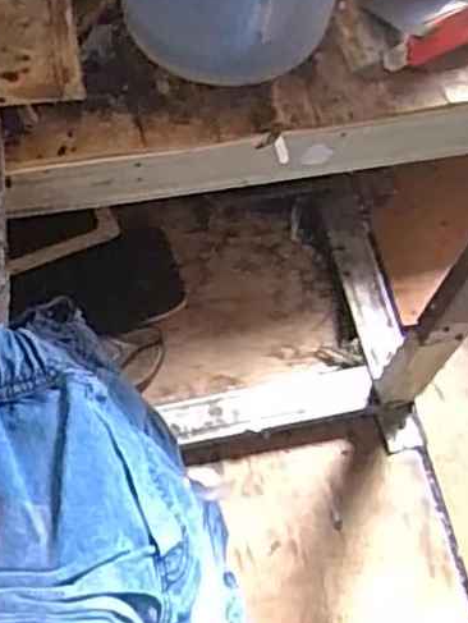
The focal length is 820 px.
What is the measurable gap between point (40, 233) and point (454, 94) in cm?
92.5

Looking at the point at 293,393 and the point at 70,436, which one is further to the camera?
the point at 293,393

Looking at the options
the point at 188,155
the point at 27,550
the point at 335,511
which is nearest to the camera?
the point at 27,550

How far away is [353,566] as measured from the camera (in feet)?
4.24

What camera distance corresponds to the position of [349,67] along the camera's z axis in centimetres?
64.3

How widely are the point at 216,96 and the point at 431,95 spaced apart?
0.545ft

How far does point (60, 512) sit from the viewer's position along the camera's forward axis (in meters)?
0.42

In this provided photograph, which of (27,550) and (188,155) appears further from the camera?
(188,155)

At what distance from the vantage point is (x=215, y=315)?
4.645 ft

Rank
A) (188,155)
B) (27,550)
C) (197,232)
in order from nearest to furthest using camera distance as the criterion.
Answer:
(27,550) → (188,155) → (197,232)

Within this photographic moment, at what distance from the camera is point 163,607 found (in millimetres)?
463

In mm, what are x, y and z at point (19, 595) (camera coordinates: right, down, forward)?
(-106, 139, 408)

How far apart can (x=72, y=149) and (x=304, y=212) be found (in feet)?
3.04

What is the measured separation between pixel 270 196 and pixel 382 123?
0.84 m

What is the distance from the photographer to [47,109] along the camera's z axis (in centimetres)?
59.0

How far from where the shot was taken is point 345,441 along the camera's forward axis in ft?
4.50

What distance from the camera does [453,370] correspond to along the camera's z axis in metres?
1.43

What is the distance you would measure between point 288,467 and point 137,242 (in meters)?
0.46

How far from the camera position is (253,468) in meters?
1.34

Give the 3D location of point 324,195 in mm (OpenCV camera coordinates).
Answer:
(162, -212, 1477)

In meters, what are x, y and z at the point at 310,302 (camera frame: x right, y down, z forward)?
(0.133, -0.018, 1.451)

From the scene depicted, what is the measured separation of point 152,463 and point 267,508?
85.1 cm

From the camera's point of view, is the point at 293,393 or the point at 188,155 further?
the point at 293,393
